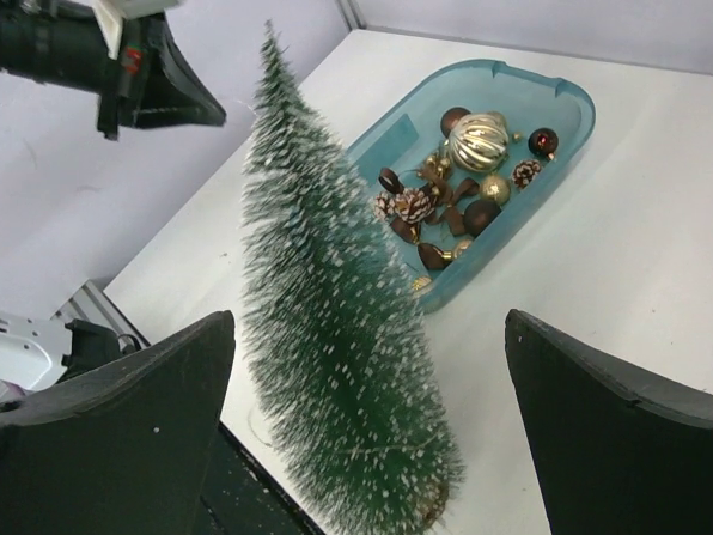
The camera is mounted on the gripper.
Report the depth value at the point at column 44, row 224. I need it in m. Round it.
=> 0.75 meters
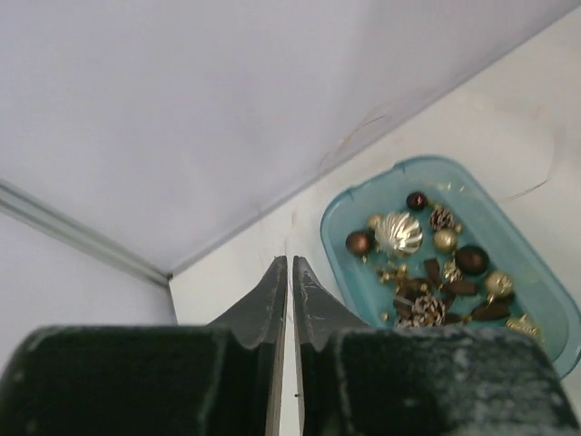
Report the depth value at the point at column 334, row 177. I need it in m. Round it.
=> 0.75 meters
